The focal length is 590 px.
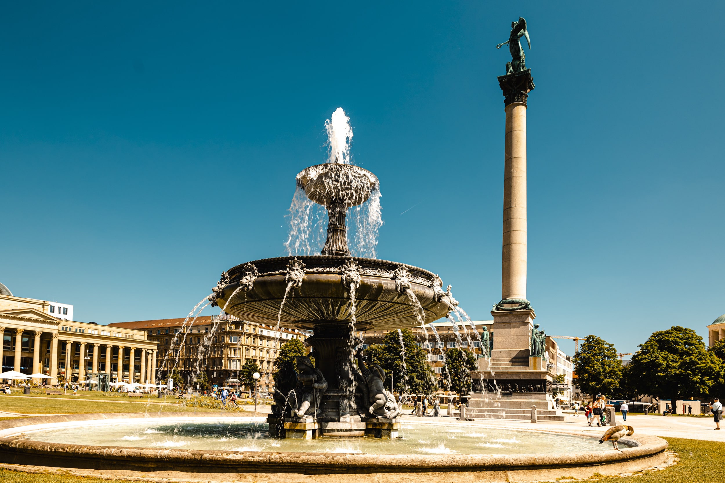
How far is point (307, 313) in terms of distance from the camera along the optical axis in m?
12.9

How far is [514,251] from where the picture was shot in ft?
101

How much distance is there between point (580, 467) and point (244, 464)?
460 cm

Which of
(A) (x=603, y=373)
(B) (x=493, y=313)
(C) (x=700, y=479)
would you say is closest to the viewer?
(C) (x=700, y=479)

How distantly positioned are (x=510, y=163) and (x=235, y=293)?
2278 cm

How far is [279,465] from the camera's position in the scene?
7.25m

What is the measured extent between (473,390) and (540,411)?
383 cm

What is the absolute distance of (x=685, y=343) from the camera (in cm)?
5662

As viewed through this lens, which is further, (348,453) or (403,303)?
(403,303)

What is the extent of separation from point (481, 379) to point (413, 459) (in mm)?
21120

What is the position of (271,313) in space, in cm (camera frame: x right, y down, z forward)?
(-206, 162, 1337)

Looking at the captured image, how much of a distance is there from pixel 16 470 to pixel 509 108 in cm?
2951

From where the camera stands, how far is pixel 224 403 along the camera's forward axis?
3762 cm

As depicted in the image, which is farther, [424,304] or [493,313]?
[493,313]

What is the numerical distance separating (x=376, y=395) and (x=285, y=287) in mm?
3404

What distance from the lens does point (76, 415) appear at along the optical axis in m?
15.6

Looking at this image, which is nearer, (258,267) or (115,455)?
(115,455)

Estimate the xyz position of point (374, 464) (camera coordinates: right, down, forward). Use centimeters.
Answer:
(15, 274, 729)

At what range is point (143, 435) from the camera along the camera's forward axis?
12.3 metres

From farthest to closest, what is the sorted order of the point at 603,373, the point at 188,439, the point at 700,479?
the point at 603,373, the point at 188,439, the point at 700,479

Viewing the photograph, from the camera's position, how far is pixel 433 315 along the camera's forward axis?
13.8 meters

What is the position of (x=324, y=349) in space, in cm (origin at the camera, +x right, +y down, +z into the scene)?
(-87, 250, 1363)

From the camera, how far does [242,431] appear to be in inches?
573
